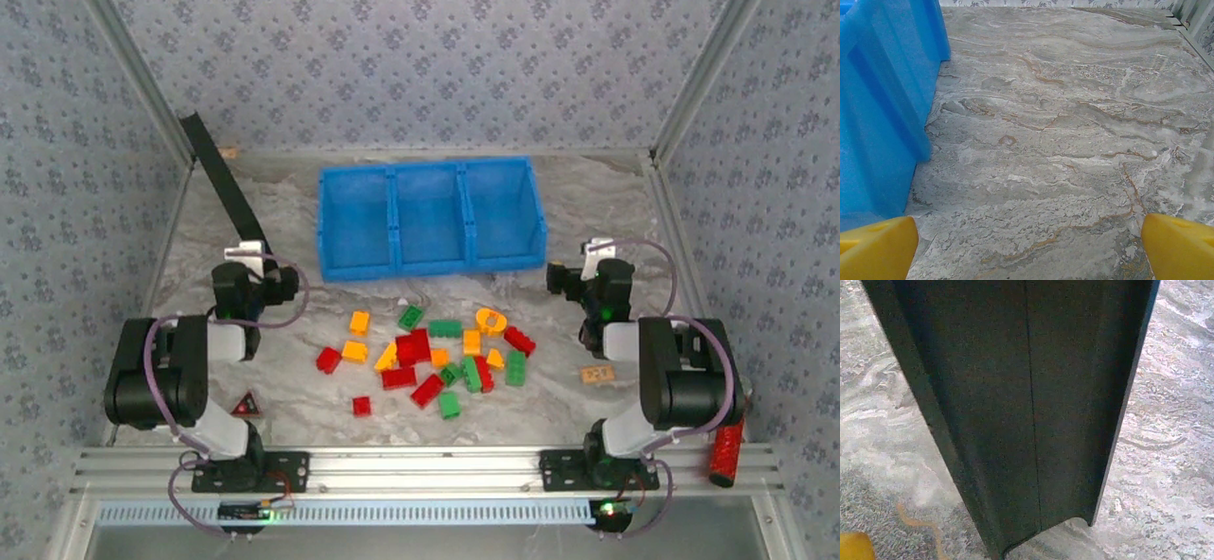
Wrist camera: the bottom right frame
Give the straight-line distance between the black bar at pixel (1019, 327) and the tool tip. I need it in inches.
2.3 inches.
